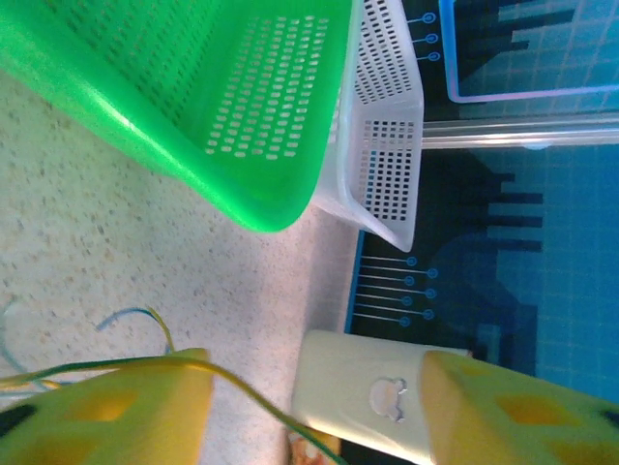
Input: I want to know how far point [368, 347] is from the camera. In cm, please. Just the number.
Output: 45.9
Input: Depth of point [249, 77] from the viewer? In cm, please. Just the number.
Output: 29.0
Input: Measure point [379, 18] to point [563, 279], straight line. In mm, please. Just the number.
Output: 485
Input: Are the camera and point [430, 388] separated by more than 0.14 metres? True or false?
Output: False.
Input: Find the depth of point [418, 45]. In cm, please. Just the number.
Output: 55.4
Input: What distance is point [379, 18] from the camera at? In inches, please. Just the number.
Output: 17.1
